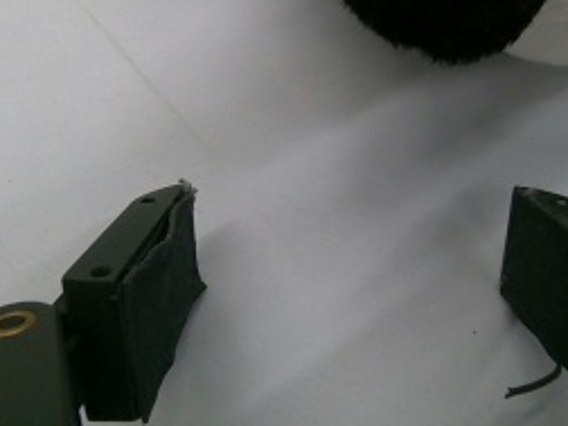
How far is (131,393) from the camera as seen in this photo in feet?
0.23

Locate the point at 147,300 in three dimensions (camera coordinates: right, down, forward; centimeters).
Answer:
(-2.1, 1.3, 7.6)

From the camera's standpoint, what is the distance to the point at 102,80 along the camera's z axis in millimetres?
144

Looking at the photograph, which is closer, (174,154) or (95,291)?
(95,291)

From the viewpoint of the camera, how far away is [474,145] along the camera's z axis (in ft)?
0.44

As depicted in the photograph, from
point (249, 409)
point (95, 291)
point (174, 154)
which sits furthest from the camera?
point (174, 154)

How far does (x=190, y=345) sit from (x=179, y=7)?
103 millimetres

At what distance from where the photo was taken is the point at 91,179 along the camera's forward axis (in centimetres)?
13.1

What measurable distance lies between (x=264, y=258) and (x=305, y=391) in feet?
0.11

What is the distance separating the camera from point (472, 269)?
0.396ft

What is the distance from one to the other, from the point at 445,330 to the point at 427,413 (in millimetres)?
19

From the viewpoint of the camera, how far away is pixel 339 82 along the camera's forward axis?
142 mm

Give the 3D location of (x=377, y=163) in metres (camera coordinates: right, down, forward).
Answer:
(0.026, -0.014, 0.132)

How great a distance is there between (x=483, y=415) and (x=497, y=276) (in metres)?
0.03

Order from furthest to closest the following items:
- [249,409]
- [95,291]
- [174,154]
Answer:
[174,154]
[249,409]
[95,291]

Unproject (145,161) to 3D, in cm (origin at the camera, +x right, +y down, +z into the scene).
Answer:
(-3.7, -1.4, 13.4)

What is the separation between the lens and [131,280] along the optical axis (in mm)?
70

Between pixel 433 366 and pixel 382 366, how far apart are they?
0.01m

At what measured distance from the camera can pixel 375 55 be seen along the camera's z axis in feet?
0.48

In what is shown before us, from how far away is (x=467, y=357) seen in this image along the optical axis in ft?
0.37

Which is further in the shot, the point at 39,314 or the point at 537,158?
the point at 537,158

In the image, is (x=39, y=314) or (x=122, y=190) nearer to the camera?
(x=39, y=314)
